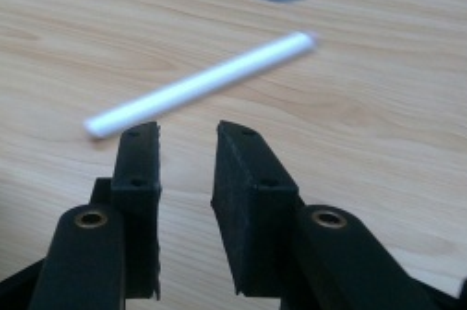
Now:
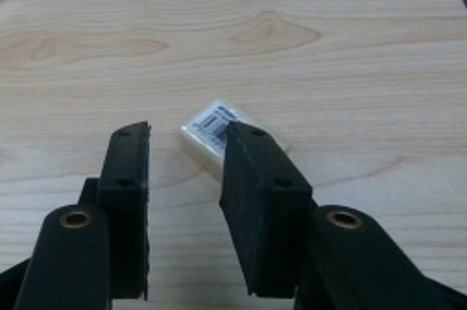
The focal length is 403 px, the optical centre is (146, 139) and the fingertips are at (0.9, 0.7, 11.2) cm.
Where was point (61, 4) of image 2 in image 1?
[365, 76]
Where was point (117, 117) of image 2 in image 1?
[436, 205]
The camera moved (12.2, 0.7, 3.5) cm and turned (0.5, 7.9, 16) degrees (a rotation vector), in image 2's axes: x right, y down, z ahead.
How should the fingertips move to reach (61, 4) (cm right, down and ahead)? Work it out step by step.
Same point in image 1: (365, 76)
Lens distortion: small
Corrected for the turn = (365, 76) rotated by (-0.5, -7.9, -16) degrees = (275, 36)
Parallax in x = 275 - 61 = 214 px
Pixels from centre = 275 - 146 = 129 px
Depth = (focal length · move right - pixels from centre · move ahead) / parallax = (403 · 12.2 - 129 · 3.5) / 214 = (4916.6 - 451.5) / 214 = 4465.1 / 214 = 20.9 cm
Right of the camera = (x - centre x) · depth / focal length = (61 - 146) · 20.9 / 403 = -4.4 cm
Down from the camera = (y - centre y) · depth / focal length = (4 - 139) · 20.9 / 403 = -7.0 cm
From the fingertips = (right, down, depth) - fingertips = (-4.4, -7.0, 20.9) - (0.9, 0.7, 11.2) = (-5.3, -7.7, 9.7) cm
Would closing now pinch that exact spot? no
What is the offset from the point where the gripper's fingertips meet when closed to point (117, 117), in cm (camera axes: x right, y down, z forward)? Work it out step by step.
Same point in image 1: (436, 205)
Lens distortion: small
Corrected for the turn = (436, 205) rotated by (-0.5, -7.9, -16) degrees = (366, 135)
Parallax in x = 366 - 117 = 249 px
Pixels from centre = 366 - 146 = 220 px
Depth = (focal length · move right - pixels from centre · move ahead) / parallax = (403 · 12.2 - 220 · 3.5) / 249 = (4916.6 - 770) / 249 = 4146.6 / 249 = 16.7 cm
Right of the camera = (x - centre x) · depth / focal length = (117 - 146) · 16.7 / 403 = -1.2 cm
Down from the camera = (y - centre y) · depth / focal length = (117 - 139) · 16.7 / 403 = -0.9 cm
From the fingertips = (right, down, depth) - fingertips = (-1.2, -0.9, 16.7) - (0.9, 0.7, 11.2) = (-2.1, -1.6, 5.5) cm
Would closing now pinch that exact spot? no
